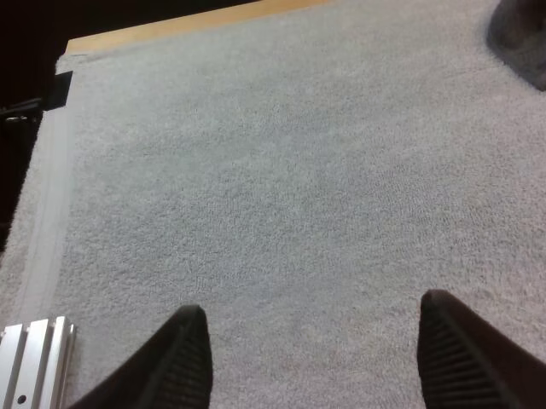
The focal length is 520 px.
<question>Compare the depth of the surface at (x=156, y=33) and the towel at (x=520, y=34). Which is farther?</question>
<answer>surface at (x=156, y=33)</answer>
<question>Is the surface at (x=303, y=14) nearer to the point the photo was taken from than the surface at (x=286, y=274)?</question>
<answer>nope</answer>
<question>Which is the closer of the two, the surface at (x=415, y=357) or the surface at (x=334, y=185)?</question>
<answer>surface at (x=415, y=357)</answer>
